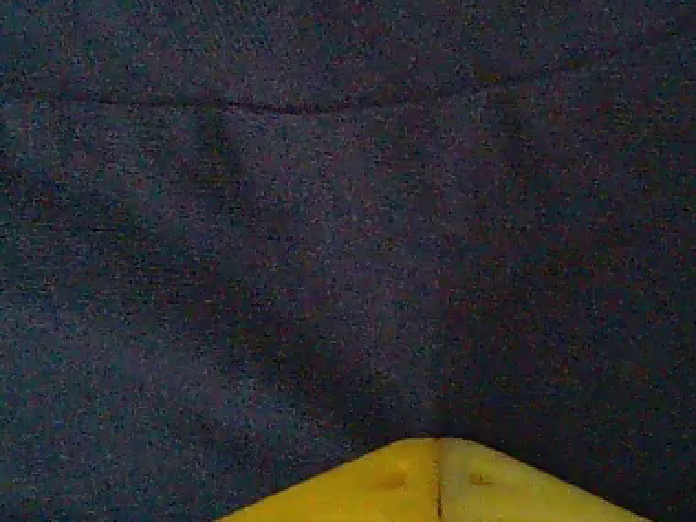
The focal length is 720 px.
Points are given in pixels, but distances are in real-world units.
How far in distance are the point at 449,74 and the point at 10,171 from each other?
60 mm

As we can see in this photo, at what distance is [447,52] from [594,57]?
16mm

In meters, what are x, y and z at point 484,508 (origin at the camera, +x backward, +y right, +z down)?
(-0.073, 0.014, 0.025)

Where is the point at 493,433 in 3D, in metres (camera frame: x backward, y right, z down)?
(-0.090, 0.018, 0.022)

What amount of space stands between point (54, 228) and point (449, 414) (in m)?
0.057

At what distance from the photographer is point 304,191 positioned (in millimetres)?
87

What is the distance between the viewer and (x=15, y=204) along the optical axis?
10.0 centimetres

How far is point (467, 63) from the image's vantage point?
7.9cm

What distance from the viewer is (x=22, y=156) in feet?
0.322

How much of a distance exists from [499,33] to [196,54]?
0.118 feet

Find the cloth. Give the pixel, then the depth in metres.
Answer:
(394, 55), 0.081 metres

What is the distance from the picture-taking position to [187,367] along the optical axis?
0.098 metres

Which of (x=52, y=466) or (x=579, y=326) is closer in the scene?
(x=579, y=326)

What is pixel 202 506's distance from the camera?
0.105m

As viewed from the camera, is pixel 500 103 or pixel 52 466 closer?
pixel 500 103

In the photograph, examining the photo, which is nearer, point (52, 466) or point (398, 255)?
point (398, 255)

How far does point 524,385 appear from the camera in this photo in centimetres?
8.7

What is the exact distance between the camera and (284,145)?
87 mm
